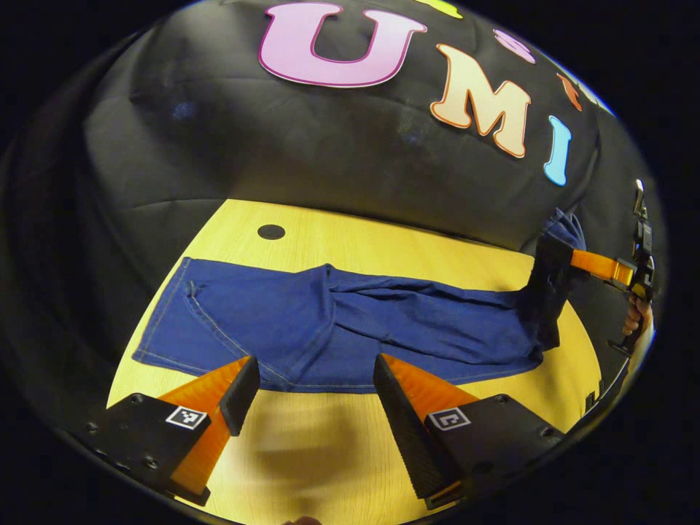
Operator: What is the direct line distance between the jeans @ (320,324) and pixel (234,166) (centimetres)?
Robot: ~43.0 centimeters.
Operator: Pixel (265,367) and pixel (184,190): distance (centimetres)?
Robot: ~50.9 centimeters.
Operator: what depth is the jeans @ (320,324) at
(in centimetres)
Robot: ~27.5 centimeters.
